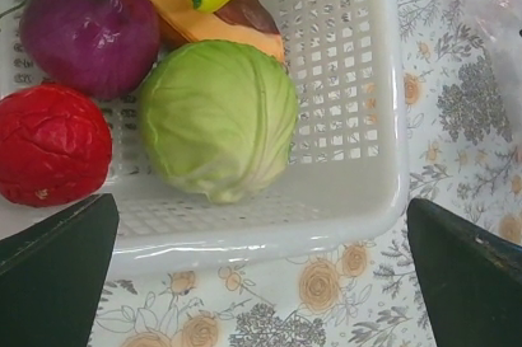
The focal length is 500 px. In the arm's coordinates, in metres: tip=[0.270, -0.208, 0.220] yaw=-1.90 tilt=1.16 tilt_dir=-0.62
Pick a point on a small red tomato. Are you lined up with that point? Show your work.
Small red tomato: at (43, 137)
Spot straight below the gripper: (136, 222)
Error right in the picture ~ -0.044 m
Error up in the picture ~ 0.039 m
Picture right, in the arm's axes = (cos(yaw), sin(yaw)) = (cos(-1.90), sin(-1.90)) = (-0.323, -0.946)
Picture up, in the arm's axes = (-sin(yaw), cos(yaw)) = (0.946, -0.323)
Move = error right * picture right + error up * picture up = -0.044 * (-0.323, -0.946) + 0.039 * (0.946, -0.323) = (0.051, 0.029) m
New position = tip + move = (0.270, -0.208) + (0.051, 0.029) = (0.321, -0.179) m
Distance to move = sqrt(0.051**2 + 0.029**2) = 0.059 m
Lined up (within 0.02 m)? 0.059 >= 0.02, so no
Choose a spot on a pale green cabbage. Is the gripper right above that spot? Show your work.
Pale green cabbage: at (219, 99)
Spot straight below the gripper: (136, 222)
Error right in the picture ~ 0.039 m
Error up in the picture ~ 0.065 m
Picture right, in the arm's axes = (cos(yaw), sin(yaw)) = (cos(-1.90), sin(-1.90)) = (-0.323, -0.946)
Picture up, in the arm's axes = (-sin(yaw), cos(yaw)) = (0.946, -0.323)
Move = error right * picture right + error up * picture up = 0.039 * (-0.323, -0.946) + 0.065 * (0.946, -0.323) = (0.049, -0.058) m
New position = tip + move = (0.270, -0.208) + (0.049, -0.058) = (0.319, -0.266) m
Distance to move = sqrt(0.049**2 + (-0.058)**2) = 0.076 m
Lined up (within 0.02 m)? 0.076 >= 0.02, so no
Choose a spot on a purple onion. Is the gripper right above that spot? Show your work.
Purple onion: at (89, 26)
Spot straight below the gripper: (136, 222)
Error right in the picture ~ -0.026 m
Error up in the picture ~ 0.101 m
Picture right, in the arm's axes = (cos(yaw), sin(yaw)) = (cos(-1.90), sin(-1.90)) = (-0.323, -0.946)
Picture up, in the arm's axes = (-sin(yaw), cos(yaw)) = (0.946, -0.323)
Move = error right * picture right + error up * picture up = -0.026 * (-0.323, -0.946) + 0.101 * (0.946, -0.323) = (0.104, -0.008) m
New position = tip + move = (0.270, -0.208) + (0.104, -0.008) = (0.374, -0.216) m
Distance to move = sqrt(0.104**2 + (-0.008)**2) = 0.104 m
Lined up (within 0.02 m)? 0.104 >= 0.02, so no
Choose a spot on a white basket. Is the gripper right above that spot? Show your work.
White basket: at (341, 193)
Spot straight below the gripper: (136, 222)
Error right in the picture ~ 0.136 m
Error up in the picture ~ 0.021 m
Picture right, in the arm's axes = (cos(yaw), sin(yaw)) = (cos(-1.90), sin(-1.90)) = (-0.323, -0.946)
Picture up, in the arm's axes = (-sin(yaw), cos(yaw)) = (0.946, -0.323)
Move = error right * picture right + error up * picture up = 0.136 * (-0.323, -0.946) + 0.021 * (0.946, -0.323) = (-0.024, -0.135) m
New position = tip + move = (0.270, -0.208) + (-0.024, -0.135) = (0.246, -0.343) m
Distance to move = sqrt((-0.024)**2 + (-0.135)**2) = 0.137 m
Lined up (within 0.02 m)? 0.137 >= 0.02, so no
